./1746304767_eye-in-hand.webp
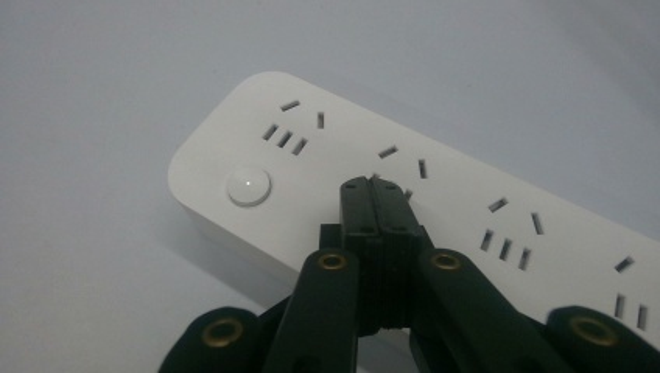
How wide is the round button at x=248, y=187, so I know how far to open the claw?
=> Around 1.5cm across.
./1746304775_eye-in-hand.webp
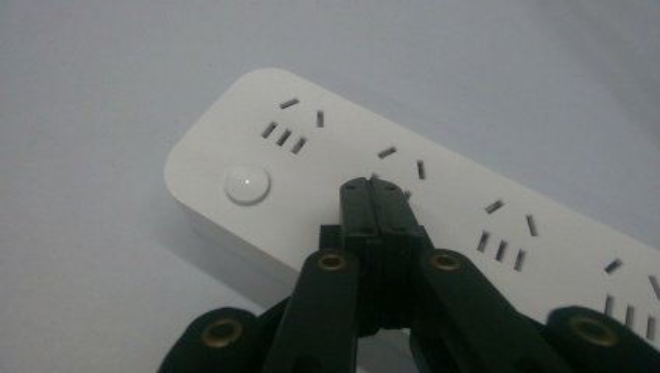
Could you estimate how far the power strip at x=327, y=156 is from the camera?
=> It's roughly 12.2cm from the lens.
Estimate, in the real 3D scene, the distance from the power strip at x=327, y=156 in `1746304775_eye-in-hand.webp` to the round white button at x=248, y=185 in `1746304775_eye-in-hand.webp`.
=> They're about 3.0cm apart.
